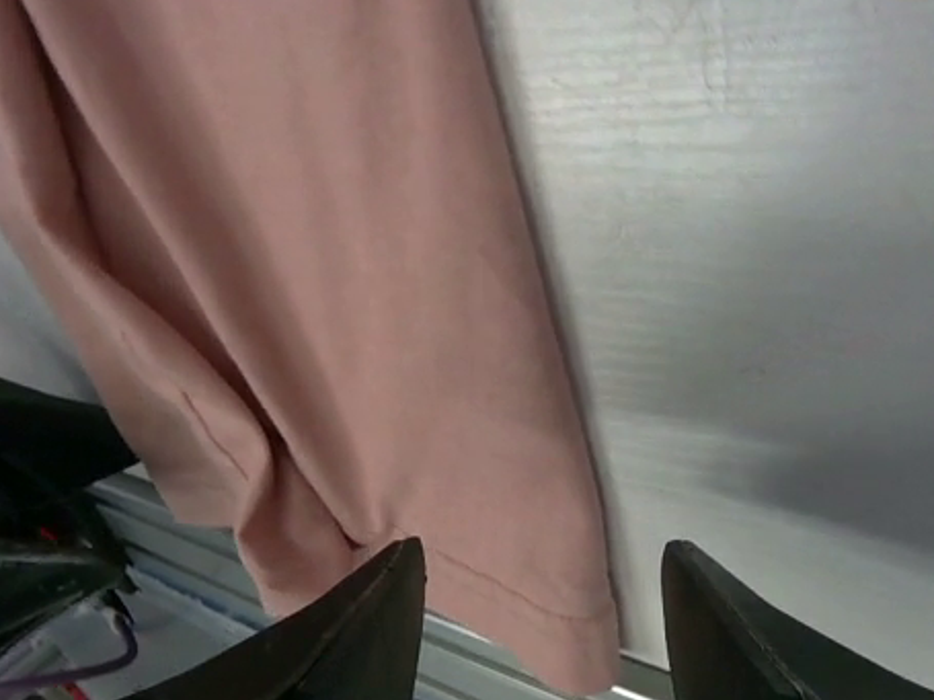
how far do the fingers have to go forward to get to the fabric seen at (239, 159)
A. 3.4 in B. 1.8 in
A

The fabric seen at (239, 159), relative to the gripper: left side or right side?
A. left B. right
A

